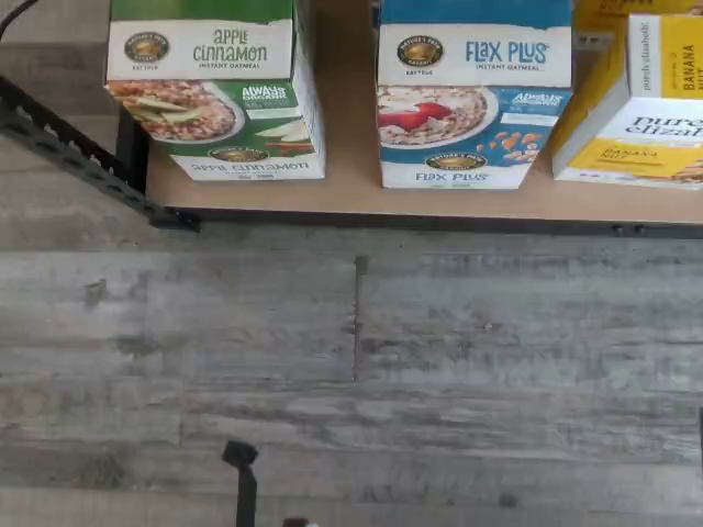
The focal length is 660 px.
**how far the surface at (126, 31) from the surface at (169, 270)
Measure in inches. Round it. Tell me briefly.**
That's roughly 12in.

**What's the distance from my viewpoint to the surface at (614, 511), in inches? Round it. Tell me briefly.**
Approximately 26in.

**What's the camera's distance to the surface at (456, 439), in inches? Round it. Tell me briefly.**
I'd estimate 26in.

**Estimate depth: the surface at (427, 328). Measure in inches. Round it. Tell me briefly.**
I'd say 27in.

